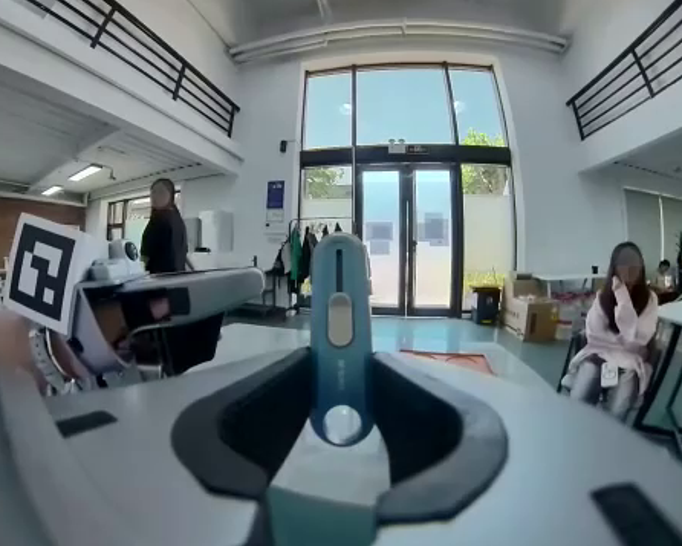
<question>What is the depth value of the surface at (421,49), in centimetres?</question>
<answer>About 260.7 cm from the camera.</answer>
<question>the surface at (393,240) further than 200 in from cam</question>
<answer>No.</answer>
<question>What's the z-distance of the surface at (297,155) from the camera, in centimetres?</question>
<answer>Around 334.2 cm.</answer>
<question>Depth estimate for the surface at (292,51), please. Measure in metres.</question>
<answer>About 2.837 m from the camera.</answer>
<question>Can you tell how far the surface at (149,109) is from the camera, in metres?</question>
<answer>It's roughly 1.687 m from the lens.</answer>
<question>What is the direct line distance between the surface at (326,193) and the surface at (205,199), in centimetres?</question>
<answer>Somewhere around 218.0 cm.</answer>
